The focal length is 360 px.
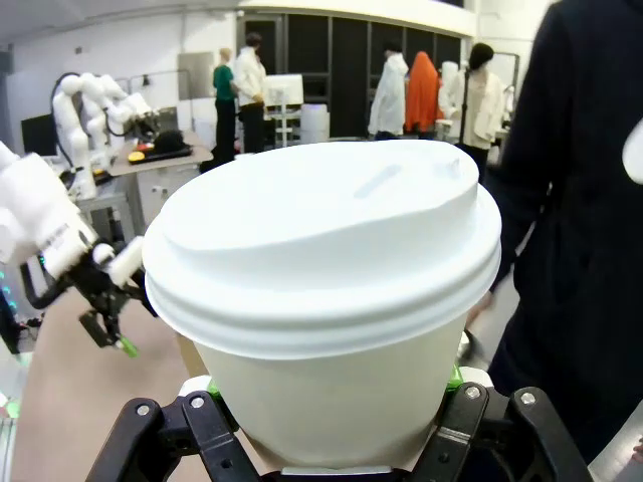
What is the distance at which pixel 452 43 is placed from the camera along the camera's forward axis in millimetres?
7010

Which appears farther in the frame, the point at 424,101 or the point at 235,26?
the point at 235,26

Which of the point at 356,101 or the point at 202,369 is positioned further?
the point at 356,101

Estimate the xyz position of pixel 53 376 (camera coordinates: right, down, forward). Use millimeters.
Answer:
(-513, 242, 540)

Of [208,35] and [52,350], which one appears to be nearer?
[52,350]

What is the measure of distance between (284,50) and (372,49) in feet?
6.131

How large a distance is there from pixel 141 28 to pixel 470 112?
5.325 m

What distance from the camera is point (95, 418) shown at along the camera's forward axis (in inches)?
18.78

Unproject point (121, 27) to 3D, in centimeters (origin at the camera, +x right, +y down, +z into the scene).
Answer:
(-330.4, -366.4, 461.5)

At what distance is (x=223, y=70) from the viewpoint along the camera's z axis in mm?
4201

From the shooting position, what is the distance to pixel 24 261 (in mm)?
438

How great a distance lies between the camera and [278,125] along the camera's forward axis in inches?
201.98

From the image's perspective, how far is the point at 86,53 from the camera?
14.863 ft

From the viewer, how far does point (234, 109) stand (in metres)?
4.440

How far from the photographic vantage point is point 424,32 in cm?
666.5

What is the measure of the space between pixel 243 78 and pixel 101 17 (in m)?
3.282

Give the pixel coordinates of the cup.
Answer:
(322, 302)

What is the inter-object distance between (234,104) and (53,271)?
14.804 ft
